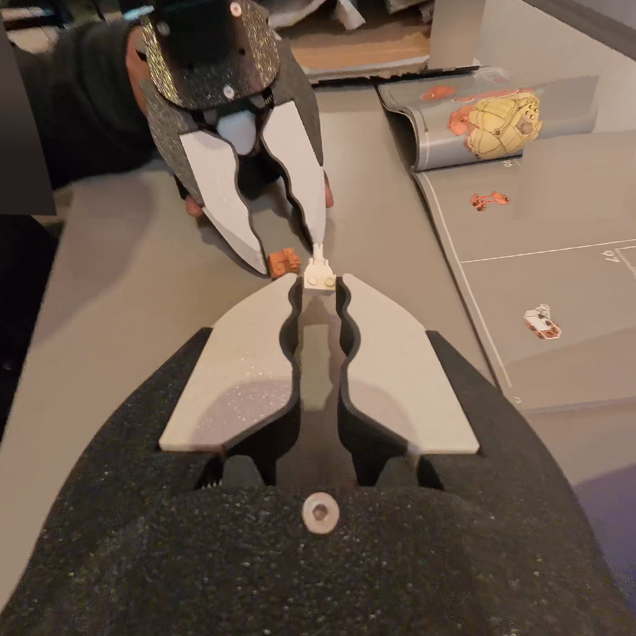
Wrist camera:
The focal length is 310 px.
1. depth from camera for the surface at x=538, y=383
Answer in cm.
About 16.1 cm from the camera.
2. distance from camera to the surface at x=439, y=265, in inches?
It's about 8.0 in away.
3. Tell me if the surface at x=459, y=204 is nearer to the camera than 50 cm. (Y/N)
Y
